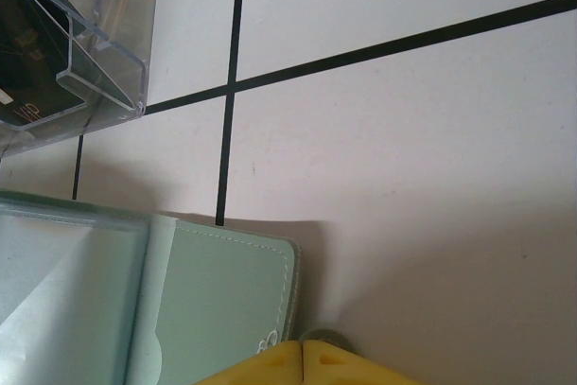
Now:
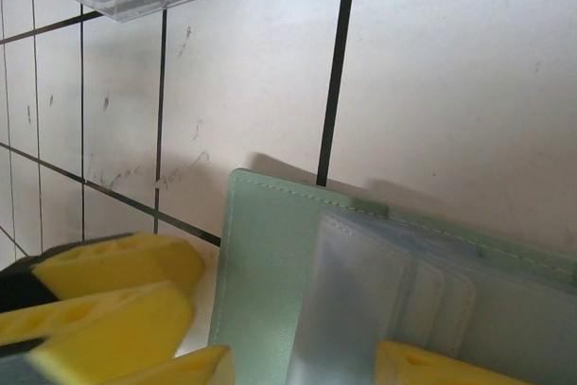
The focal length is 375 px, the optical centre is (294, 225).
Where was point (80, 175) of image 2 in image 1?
out of view
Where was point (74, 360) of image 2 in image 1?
out of view
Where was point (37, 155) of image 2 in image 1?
out of view
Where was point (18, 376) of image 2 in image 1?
out of view
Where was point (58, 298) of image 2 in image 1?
out of view
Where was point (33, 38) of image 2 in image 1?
out of view
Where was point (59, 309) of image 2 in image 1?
out of view
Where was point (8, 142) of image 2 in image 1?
out of view
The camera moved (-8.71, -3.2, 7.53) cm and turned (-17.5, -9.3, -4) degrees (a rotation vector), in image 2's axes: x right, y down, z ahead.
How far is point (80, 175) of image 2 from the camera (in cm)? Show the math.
In image 1: out of view, so can't triangulate
Estimated depth ≈ 25.1 cm
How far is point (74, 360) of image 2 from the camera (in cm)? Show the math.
In image 1: out of view, so can't triangulate
Estimated depth ≈ 9.2 cm
